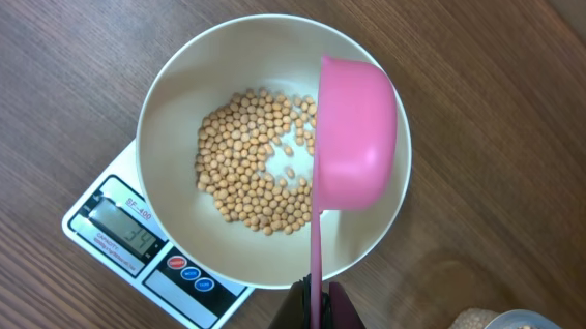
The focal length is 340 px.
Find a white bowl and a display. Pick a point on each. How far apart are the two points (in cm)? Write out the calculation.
White bowl: pixel (260, 51), depth ≈ 23.3 cm
Display: pixel (108, 215), depth ≈ 26.2 cm
Offset across the image ≈ 17.2 cm
Depth offset = 26.2 − 23.3 = 2.9 cm
Distance = √(offset across the image² + depth offset²) = √(17.2² + 2.9²) = 17.4 cm
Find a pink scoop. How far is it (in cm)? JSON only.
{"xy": [356, 114], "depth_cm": 12.9}
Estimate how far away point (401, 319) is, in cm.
32.5
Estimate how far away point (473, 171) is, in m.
0.343
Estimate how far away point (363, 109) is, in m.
0.130
